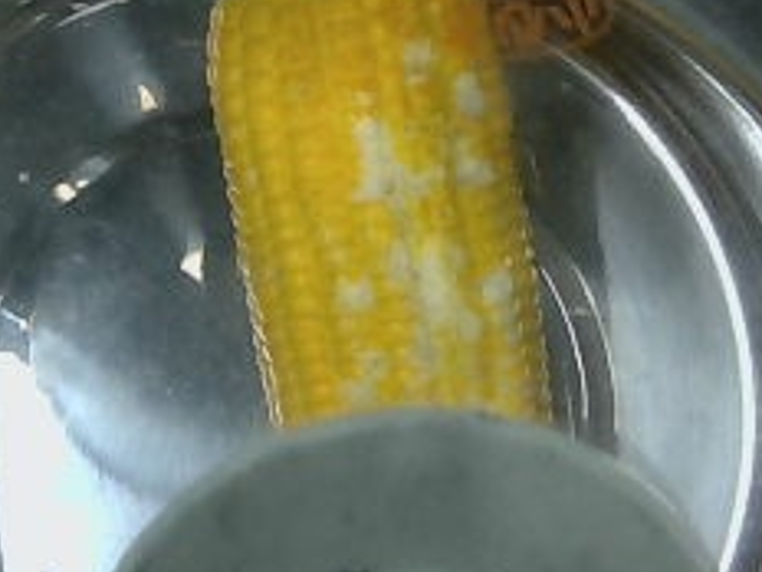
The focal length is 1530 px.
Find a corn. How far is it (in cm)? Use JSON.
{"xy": [359, 106], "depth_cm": 25.1}
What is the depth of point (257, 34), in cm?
25.7
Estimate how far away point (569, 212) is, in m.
0.297
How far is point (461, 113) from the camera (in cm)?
25.5
